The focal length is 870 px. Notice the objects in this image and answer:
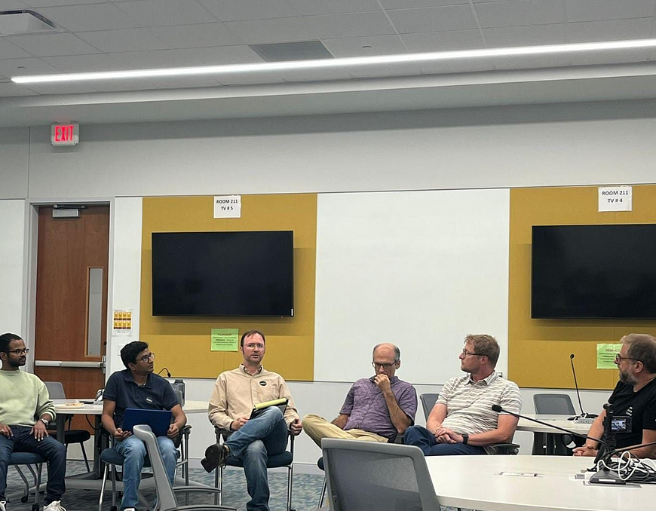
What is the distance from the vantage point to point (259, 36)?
6.39 meters

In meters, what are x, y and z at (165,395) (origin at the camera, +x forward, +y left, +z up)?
(5.90, 1.11, -0.95)

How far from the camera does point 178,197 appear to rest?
28.0ft

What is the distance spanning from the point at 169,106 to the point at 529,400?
13.7ft

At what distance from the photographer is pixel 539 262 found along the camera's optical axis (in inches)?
298

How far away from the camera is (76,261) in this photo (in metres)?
8.91

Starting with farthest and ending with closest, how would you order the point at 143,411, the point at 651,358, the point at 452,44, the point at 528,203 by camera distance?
the point at 528,203
the point at 452,44
the point at 143,411
the point at 651,358

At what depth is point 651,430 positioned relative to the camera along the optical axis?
413cm

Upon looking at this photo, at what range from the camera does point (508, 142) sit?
7.87 metres

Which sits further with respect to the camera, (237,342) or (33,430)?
(237,342)

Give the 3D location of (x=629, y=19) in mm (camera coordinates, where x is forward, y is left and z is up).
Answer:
(5942, -2035, 1597)

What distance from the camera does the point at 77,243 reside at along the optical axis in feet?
29.2

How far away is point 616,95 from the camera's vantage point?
7496 mm

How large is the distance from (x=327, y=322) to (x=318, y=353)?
0.96ft

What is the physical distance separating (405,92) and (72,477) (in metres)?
4.19

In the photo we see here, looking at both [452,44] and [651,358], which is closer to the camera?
[651,358]

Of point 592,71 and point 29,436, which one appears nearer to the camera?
point 29,436

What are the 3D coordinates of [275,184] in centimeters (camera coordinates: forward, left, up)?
(833, 50, 68)

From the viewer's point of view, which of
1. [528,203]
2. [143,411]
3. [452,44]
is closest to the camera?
[143,411]

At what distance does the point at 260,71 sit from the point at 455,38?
5.54 feet

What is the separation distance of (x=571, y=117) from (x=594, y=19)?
1.86 m

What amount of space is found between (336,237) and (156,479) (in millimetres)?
4702

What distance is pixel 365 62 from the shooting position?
6966 millimetres
